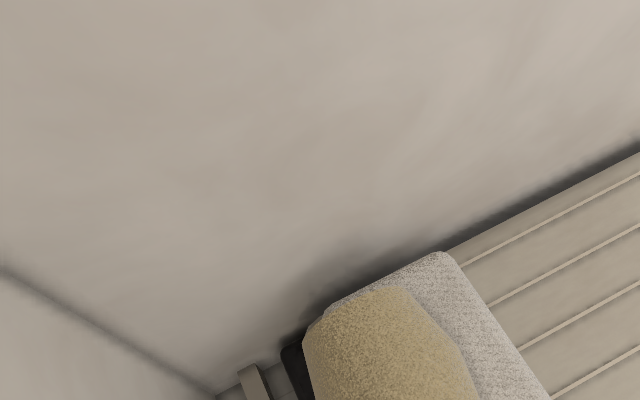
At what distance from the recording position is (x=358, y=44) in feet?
2.307

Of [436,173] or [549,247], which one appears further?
[549,247]

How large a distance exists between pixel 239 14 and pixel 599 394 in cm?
112.0

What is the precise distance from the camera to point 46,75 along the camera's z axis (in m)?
0.533

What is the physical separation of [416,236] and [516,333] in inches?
13.25

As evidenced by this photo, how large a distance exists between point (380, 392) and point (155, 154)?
0.563 metres

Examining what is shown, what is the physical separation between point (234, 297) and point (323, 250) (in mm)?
226

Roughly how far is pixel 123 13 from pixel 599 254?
125.1 cm

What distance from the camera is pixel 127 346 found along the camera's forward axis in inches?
42.78

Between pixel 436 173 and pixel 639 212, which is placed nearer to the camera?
pixel 436 173

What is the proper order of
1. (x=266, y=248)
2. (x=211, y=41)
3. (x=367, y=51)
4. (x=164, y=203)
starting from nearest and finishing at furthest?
(x=211, y=41)
(x=367, y=51)
(x=164, y=203)
(x=266, y=248)

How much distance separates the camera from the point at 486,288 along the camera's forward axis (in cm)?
129.7

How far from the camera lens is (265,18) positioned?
1.970ft

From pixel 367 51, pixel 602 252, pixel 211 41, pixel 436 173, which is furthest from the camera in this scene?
pixel 602 252

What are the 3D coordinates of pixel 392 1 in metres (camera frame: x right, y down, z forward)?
(0.095, -0.260, 0.670)

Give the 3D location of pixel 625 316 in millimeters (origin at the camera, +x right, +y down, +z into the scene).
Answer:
(731, 279, 1225)

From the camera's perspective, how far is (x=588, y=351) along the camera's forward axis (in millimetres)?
1195

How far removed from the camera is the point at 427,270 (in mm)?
1201

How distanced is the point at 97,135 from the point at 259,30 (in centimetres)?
23.4

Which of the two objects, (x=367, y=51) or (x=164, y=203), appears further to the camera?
(x=164, y=203)

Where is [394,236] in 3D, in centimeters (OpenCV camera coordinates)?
(18.8, 9.2, 129.0)

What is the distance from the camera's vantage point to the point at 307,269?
1208 mm

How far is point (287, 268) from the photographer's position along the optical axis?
1155mm
